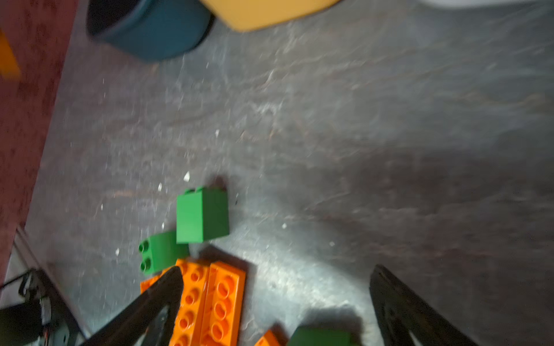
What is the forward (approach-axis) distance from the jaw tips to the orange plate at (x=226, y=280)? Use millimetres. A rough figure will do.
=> Around 46 millimeters
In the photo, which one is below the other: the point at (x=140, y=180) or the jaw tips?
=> The jaw tips
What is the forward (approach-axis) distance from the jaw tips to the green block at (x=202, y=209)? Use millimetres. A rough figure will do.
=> Around 68 millimeters
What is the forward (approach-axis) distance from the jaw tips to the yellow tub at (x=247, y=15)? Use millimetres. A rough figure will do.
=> Around 142 millimeters
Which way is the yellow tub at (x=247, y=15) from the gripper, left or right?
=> Left
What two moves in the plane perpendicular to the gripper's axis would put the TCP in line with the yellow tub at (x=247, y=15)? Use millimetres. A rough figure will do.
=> Left 20 millimeters, up 122 millimeters
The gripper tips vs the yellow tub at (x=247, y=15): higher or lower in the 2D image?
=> Lower
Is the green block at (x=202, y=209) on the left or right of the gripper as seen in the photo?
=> Left
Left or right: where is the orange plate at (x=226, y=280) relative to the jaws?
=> Left
